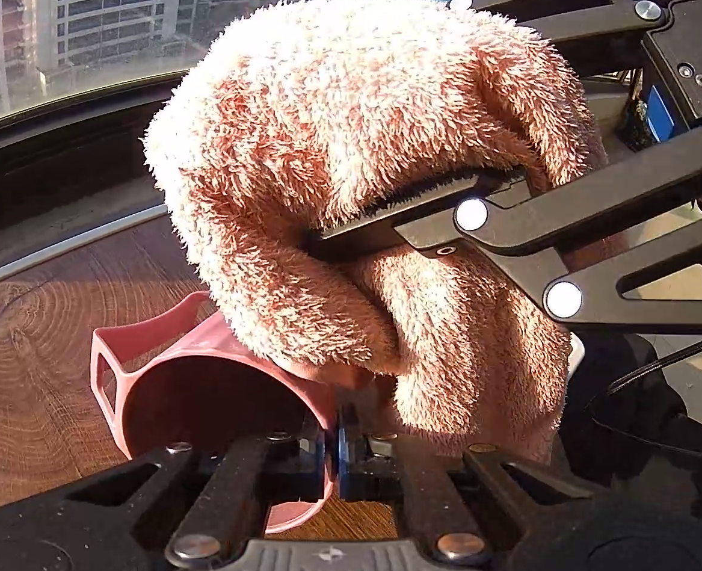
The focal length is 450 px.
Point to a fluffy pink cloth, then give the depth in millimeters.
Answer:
[352, 193], 104 millimeters

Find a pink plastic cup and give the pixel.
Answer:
(190, 385)

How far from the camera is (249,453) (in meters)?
0.096

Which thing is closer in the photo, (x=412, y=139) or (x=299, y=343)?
(x=412, y=139)

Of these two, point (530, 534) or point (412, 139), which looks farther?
point (412, 139)

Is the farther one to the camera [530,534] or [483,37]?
[483,37]

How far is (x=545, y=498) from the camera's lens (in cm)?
7.2

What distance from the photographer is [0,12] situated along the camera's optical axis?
196mm

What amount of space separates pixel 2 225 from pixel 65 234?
0.188ft

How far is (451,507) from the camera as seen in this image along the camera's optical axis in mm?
70

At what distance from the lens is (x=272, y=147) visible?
0.101 metres

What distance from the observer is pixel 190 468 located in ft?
0.284

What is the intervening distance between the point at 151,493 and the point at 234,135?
0.080 m

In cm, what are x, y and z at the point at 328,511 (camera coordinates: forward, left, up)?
(18.9, 1.0, -10.4)

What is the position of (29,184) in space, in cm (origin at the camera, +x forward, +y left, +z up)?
(26.0, 23.1, 7.7)

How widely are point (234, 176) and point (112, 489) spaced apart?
0.075 metres

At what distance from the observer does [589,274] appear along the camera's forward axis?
83mm

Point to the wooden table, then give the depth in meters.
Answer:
[28, 361], 0.191 meters

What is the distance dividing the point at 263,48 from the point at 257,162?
2.8 cm

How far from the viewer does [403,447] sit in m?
0.102
